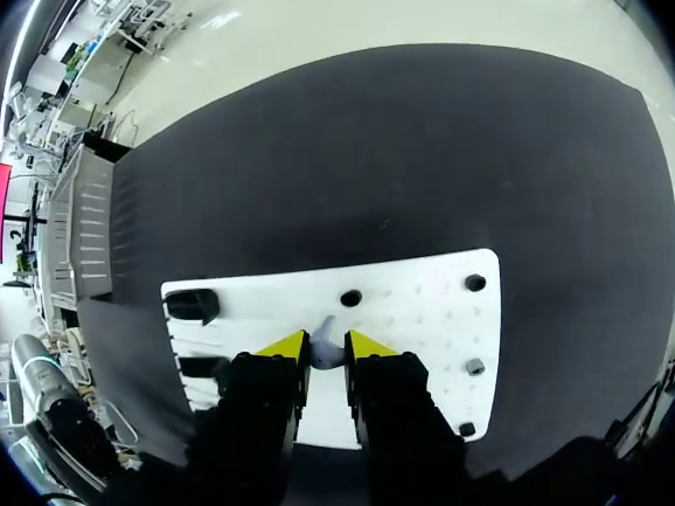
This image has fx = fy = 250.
<question>What distance separates the board seen at (x=425, y=305) from the black holder seen at (x=194, y=305)?</question>
<answer>0.171m</answer>
<question>Which one's nearer, the spot at pixel (x=450, y=289) or the spot at pixel (x=305, y=281)?</question>
<answer>the spot at pixel (x=450, y=289)</answer>
<question>quick check: the spot at pixel (x=136, y=264) or the board seen at (x=425, y=305) closer to cam?</question>
<answer>the board seen at (x=425, y=305)</answer>
